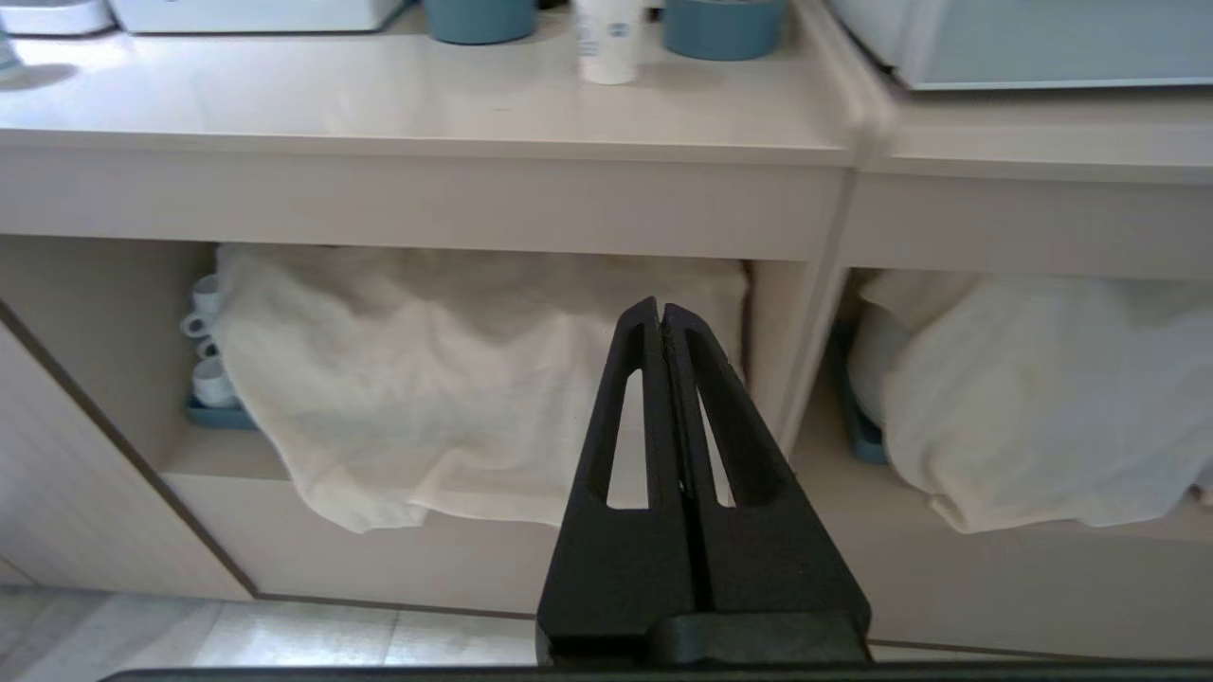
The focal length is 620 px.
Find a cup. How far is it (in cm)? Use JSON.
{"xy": [212, 385], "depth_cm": 86.5}
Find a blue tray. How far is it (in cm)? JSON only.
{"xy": [865, 434], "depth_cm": 83.6}
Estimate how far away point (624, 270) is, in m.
0.79
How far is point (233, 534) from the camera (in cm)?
94.8
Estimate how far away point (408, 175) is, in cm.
49.3
